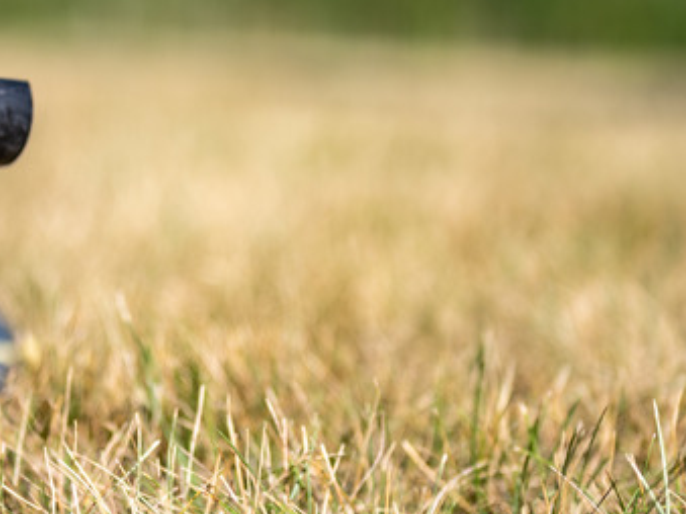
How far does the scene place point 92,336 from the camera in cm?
211

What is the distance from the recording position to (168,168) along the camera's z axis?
14.8 ft

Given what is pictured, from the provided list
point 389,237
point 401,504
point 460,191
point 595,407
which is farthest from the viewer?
point 460,191

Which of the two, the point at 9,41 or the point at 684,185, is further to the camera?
the point at 9,41

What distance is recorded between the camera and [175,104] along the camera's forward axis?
22.6ft

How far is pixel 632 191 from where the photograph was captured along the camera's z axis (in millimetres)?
4504

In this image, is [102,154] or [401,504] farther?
[102,154]

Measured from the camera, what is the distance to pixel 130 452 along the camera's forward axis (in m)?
1.68

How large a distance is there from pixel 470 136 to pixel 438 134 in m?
0.16

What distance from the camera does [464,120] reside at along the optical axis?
7.13 meters

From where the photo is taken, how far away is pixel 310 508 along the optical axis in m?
1.49

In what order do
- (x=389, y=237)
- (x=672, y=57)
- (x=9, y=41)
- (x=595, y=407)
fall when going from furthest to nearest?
1. (x=672, y=57)
2. (x=9, y=41)
3. (x=389, y=237)
4. (x=595, y=407)

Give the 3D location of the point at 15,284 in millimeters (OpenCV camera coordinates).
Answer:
(-754, 64, 2747)

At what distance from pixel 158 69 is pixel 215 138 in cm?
456

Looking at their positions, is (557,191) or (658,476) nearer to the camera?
(658,476)

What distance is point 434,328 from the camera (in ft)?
8.76

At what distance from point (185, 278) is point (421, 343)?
66 centimetres

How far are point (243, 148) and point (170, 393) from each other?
3.39m

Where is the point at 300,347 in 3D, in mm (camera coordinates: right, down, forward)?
(-78, 164, 2227)

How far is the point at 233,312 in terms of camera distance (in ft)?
8.64

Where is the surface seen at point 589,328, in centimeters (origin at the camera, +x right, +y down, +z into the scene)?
(49, 15, 255)

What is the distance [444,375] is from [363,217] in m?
1.82

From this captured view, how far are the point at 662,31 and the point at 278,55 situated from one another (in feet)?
22.0
